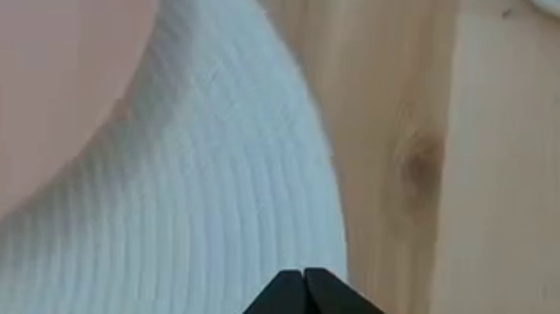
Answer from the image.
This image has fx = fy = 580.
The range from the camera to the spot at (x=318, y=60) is 21.3 centimetres.
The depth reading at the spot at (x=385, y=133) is 20.2 centimetres.
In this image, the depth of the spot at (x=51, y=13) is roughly 21.4 centimetres.
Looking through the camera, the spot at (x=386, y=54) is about 21.3 centimetres away.
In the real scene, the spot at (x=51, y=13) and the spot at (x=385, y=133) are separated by 12.9 centimetres, point to point.
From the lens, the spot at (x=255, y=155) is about 19.8 centimetres away.
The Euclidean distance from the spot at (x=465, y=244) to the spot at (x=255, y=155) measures 7.4 centimetres.
